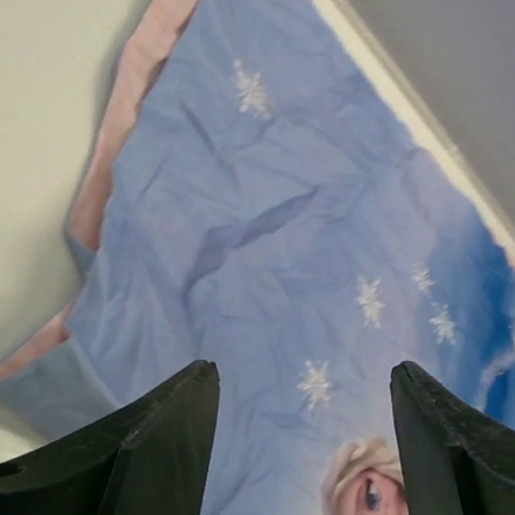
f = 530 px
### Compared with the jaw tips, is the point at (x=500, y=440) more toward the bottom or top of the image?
The point at (x=500, y=440) is nearer the bottom of the image than the jaw tips.

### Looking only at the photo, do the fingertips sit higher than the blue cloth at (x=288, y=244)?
No.

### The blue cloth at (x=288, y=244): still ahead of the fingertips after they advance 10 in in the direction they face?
no

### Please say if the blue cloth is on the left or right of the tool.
Left, no doubt.

